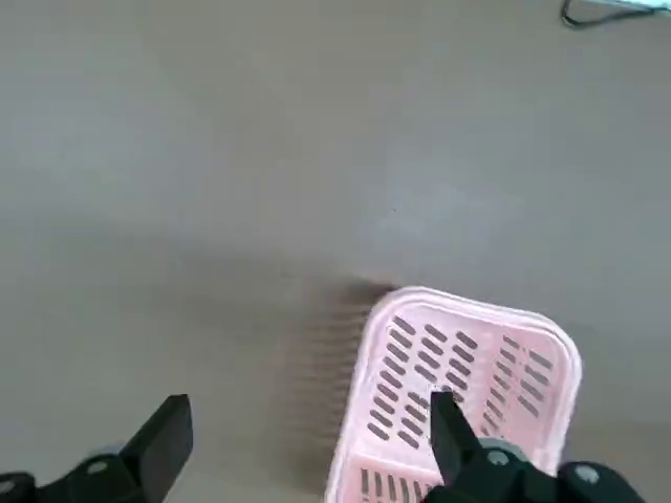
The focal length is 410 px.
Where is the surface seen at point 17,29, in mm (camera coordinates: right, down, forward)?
(-409, -286, 518)

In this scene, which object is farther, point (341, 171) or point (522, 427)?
point (341, 171)

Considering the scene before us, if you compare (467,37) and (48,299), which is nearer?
(467,37)

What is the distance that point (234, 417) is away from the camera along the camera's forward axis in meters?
0.54

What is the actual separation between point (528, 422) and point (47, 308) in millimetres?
602

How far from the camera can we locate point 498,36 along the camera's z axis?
499mm

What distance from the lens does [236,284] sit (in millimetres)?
527

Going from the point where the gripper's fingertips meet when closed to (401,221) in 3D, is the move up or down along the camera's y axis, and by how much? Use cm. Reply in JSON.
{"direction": "up", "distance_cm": 9.5}

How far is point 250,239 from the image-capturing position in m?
0.52

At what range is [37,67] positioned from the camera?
0.52 metres

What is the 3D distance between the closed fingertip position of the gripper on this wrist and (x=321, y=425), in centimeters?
41.5

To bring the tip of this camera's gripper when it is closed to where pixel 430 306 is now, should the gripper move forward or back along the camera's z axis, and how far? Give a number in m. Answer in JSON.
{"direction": "forward", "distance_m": 0.217}

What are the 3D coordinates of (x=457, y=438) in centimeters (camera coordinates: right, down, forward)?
(3.2, 4.9, 10.6)

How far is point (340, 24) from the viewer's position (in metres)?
0.51

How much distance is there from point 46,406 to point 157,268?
24.4cm

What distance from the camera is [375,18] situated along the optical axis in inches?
19.79

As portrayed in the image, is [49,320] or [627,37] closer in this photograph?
[627,37]

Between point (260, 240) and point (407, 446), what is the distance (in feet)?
1.09

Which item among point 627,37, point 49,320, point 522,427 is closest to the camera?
point 522,427

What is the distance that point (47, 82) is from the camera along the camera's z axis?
1.708 ft

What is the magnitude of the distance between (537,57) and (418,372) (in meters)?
0.42

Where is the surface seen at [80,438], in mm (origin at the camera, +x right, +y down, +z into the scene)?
(-347, 251, 544)

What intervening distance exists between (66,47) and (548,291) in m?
0.69

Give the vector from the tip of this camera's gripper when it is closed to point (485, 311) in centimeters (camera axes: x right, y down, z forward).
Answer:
(14.4, -0.2, 21.2)

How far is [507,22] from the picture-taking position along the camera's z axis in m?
0.50

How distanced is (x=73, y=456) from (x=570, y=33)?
2.777ft

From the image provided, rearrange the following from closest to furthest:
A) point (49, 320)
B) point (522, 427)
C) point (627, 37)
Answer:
point (522, 427) → point (627, 37) → point (49, 320)
